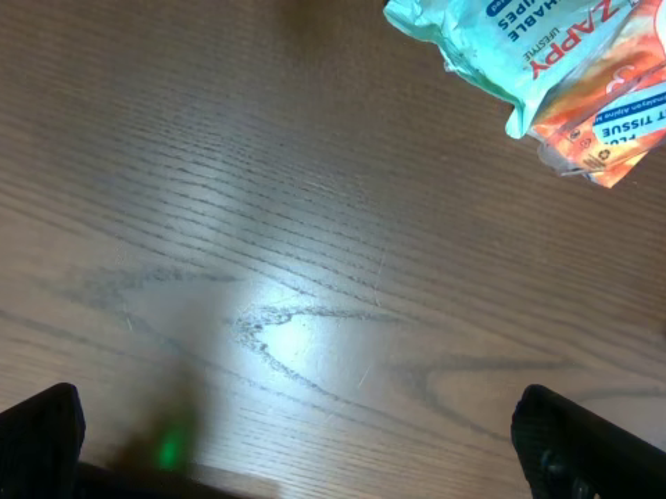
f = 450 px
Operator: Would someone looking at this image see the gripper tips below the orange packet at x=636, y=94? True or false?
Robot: True.
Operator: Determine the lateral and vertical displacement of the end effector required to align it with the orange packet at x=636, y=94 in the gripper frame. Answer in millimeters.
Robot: To center the orange packet at x=636, y=94 on the tool axis, the gripper moves 141 mm to the right and 49 mm up.
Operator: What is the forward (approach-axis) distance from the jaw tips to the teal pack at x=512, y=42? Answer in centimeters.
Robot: Something like 11.9 cm.
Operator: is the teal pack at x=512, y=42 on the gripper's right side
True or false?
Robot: True.
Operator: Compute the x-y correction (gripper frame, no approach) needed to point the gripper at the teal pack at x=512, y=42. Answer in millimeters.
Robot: The in-plane displacement from the gripper axis to the teal pack at x=512, y=42 amounts to 83 mm to the right and 68 mm up.
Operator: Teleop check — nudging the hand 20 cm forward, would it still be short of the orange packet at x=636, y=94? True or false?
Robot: False.
